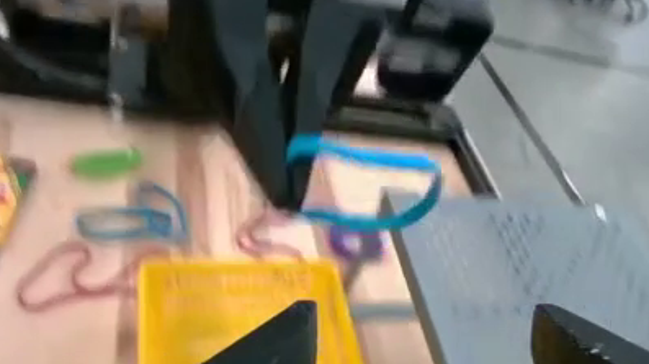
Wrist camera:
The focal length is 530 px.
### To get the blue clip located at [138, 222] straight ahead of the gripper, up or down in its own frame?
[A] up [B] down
[B]

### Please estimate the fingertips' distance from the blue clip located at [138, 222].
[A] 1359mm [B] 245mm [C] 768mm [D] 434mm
[D]

